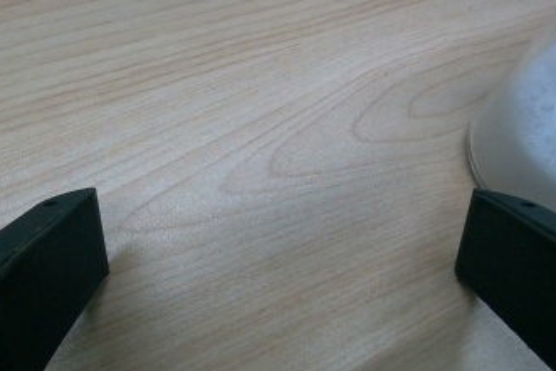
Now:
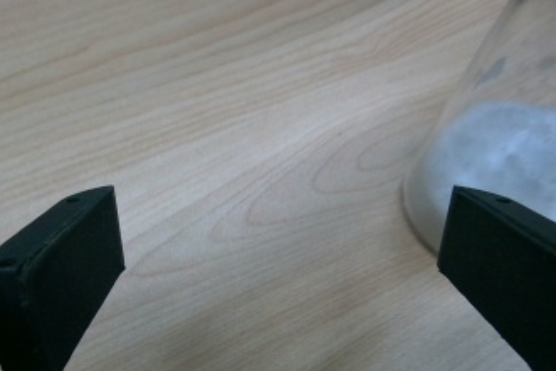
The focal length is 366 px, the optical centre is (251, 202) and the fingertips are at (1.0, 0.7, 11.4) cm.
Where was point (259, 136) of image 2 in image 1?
[286, 72]
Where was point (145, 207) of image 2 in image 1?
[141, 148]
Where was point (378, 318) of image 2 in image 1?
[440, 298]
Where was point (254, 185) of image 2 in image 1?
[279, 128]
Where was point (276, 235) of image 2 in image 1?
[307, 190]
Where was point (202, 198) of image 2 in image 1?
[213, 141]
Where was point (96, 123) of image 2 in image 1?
[86, 48]
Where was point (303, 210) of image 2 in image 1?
[341, 161]
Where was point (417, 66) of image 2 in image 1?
[479, 2]
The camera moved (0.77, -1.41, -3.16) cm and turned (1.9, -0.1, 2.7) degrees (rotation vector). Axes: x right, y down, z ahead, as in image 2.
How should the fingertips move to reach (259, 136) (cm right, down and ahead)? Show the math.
Match in image 1: (286, 72)
Lens distortion: small
With the camera's turn undone = (286, 72) rotated by (-1.9, 0.1, -2.7) degrees = (280, 84)
Disparity in y = 84 - 136 = -52 px
Pixels from centre = 84 - 202 = -118 px
Depth = (focal length × move down - pixels from centre × move ahead) / disparity = (366 × (-1.41) - (-118) × (-3.16)) / (-52) = (-516.06 - 372.88) / (-52) = -888.94 / (-52) = 17.1 cm
Right of the camera = (x - centre x) × depth / focal length = (259 - 251) × 17.1 / 366 = 0.4 cm
Down from the camera = (y - centre y) × depth / focal length = (136 - 202) × 17.1 / 366 = -3.1 cm
Offset = (right, down, depth) - fingertips = (0.4, -3.1, 17.1) - (1.0, 0.7, 11.4) = (-0.6, -3.8, 5.7) cm
Is that point where the fingertips would close? no
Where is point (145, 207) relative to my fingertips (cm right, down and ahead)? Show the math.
Match in image 1: (141, 148)
Lens distortion: small
With the camera's turn undone = (141, 148) rotated by (-1.9, 0.1, -2.7) degrees = (140, 166)
Disparity in y = 166 - 207 = -41 px
Pixels from centre = 166 - 202 = -36 px
Depth = (focal length × move down - pixels from centre × move ahead) / disparity = (366 × (-1.41) - (-36) × (-3.16)) / (-41) = (-516.06 - 113.76) / (-41) = -629.82 / (-41) = 15.4 cm
Right of the camera = (x - centre x) × depth / focal length = (145 - 251) × 15.4 / 366 = -4.5 cm
Down from the camera = (y - centre y) × depth / focal length = (207 - 202) × 15.4 / 366 = 0.2 cm
Offset = (right, down, depth) - fingertips = (-4.5, 0.2, 15.4) - (1.0, 0.7, 11.4) = (-5.5, -0.5, 4.0) cm
Is that point where the fingertips would close? no
